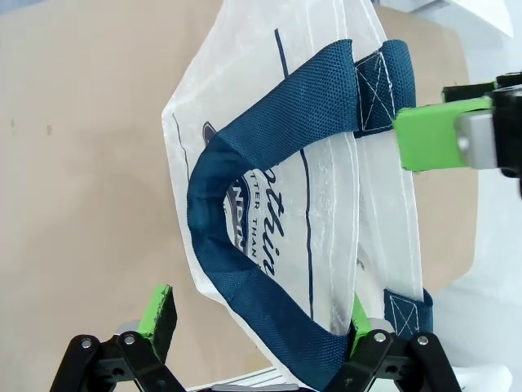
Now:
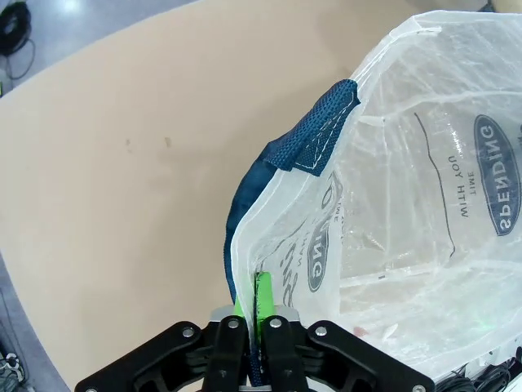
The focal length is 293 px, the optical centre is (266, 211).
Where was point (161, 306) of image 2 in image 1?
[28, 305]
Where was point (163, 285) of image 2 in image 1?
[31, 284]
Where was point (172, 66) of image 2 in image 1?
[69, 58]
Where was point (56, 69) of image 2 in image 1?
out of view
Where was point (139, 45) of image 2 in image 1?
[45, 31]
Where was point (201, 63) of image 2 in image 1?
[96, 59]
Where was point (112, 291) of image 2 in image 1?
out of view
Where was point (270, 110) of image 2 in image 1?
[152, 118]
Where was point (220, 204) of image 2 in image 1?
[88, 209]
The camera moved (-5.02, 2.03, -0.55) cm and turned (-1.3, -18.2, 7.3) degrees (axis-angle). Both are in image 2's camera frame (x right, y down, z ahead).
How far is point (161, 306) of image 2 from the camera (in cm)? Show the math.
Same point in image 1: (28, 305)
Lens distortion: too large to triangulate
Depth by eye ≈ 40.0 cm
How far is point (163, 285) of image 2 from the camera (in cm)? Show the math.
Same point in image 1: (31, 284)
Lens distortion: too large to triangulate
Depth by eye ≈ 39.7 cm
